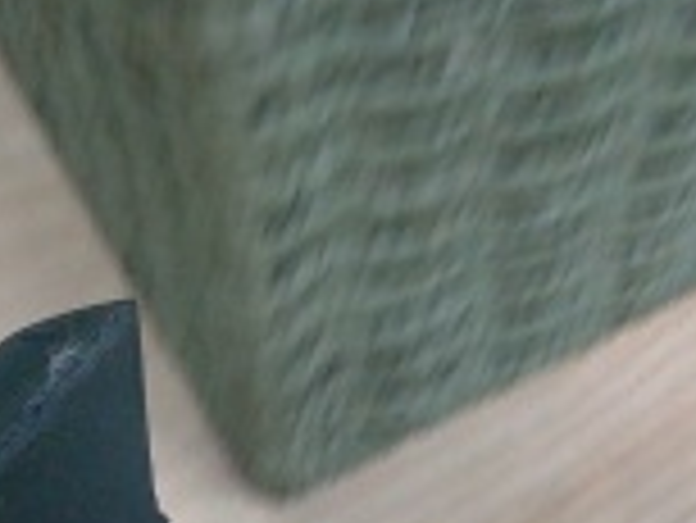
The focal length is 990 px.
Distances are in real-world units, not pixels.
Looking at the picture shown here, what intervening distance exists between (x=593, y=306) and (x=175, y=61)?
0.11 meters

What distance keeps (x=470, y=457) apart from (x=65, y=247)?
101 millimetres

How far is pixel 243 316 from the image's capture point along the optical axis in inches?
5.81

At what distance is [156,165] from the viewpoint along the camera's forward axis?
0.15 m

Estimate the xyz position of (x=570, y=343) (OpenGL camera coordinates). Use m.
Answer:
(0.047, -0.017, -0.206)

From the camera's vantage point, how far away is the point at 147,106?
142mm

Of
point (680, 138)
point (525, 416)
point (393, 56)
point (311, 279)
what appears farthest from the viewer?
point (525, 416)

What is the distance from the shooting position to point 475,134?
14.3cm

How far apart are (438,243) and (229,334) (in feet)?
0.12

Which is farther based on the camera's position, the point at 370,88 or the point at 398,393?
the point at 398,393

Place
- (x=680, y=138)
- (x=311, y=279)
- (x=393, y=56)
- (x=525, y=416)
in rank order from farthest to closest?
(x=525, y=416), (x=680, y=138), (x=311, y=279), (x=393, y=56)

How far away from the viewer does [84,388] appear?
0.08 meters

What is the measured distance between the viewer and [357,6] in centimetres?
11.5

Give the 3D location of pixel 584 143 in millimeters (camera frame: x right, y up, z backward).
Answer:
(38, 19, -159)

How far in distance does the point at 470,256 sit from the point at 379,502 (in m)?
0.06

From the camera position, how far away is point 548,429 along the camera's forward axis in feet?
0.66

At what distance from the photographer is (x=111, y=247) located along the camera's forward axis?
224 mm

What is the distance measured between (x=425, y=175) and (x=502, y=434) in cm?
7.6

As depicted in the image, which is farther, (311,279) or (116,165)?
(116,165)

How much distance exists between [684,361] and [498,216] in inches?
3.04

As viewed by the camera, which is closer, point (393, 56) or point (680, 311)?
point (393, 56)

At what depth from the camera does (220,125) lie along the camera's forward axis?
0.12 m

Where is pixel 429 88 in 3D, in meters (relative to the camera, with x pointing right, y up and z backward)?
(0.011, 0.022, -0.131)
